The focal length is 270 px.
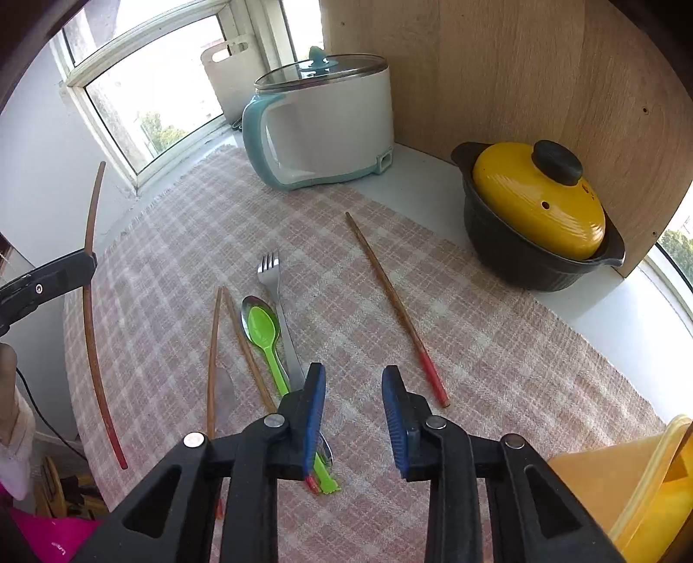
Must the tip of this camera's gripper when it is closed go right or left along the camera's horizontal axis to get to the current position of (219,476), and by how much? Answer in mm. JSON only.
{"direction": "left", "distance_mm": 39}

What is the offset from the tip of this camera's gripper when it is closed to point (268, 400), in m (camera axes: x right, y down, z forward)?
(-0.069, 0.047, 0.078)

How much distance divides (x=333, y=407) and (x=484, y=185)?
224 millimetres

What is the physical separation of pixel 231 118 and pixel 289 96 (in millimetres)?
448

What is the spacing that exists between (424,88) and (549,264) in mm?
282

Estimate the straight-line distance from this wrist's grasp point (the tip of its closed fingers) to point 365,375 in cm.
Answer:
8.6

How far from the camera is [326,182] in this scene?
325mm

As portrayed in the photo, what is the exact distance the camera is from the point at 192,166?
0.45 metres

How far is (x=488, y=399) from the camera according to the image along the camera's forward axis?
7.25 inches

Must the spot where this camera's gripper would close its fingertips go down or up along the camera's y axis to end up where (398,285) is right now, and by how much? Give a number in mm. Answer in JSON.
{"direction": "up", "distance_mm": 51}

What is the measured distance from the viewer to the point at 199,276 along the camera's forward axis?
0.29 metres

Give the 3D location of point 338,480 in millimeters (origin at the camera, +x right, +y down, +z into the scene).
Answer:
(-8, 139, 173)

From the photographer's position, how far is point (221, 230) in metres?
0.32

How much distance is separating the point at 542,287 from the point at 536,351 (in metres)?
0.06

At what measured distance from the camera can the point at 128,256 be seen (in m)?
0.34

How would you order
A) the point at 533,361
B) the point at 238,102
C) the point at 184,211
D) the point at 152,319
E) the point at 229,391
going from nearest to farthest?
1. the point at 533,361
2. the point at 229,391
3. the point at 152,319
4. the point at 184,211
5. the point at 238,102

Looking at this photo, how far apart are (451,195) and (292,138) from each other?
204mm

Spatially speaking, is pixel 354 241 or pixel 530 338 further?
pixel 354 241

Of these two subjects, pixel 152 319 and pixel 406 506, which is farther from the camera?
pixel 152 319

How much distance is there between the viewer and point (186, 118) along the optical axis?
0.46 metres

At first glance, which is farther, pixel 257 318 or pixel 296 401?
pixel 257 318

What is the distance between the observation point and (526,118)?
7.90 inches

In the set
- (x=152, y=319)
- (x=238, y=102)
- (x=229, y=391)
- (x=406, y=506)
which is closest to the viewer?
(x=406, y=506)

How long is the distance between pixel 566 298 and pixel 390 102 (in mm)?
310

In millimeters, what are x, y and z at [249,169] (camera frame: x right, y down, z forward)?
(-166, -219, 384)

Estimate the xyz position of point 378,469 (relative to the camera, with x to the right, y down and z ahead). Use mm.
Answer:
(23, 128, 174)

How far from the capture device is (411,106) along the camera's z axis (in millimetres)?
302
